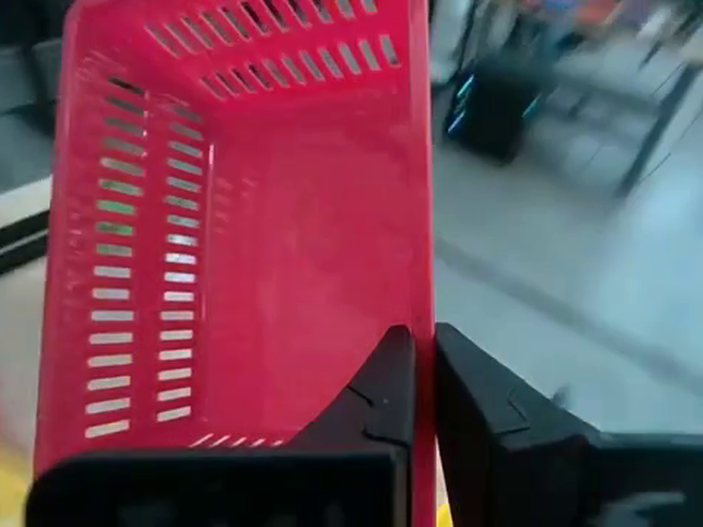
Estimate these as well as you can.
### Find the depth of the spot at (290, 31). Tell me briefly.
Somewhere near 17.7 cm.

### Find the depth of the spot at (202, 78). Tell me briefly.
Somewhere near 20.1 cm.

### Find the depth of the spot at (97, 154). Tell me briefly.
Somewhere near 17.1 cm.

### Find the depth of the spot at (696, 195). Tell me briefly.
Somewhere near 318.0 cm.

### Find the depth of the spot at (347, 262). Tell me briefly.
Somewhere near 18.4 cm.

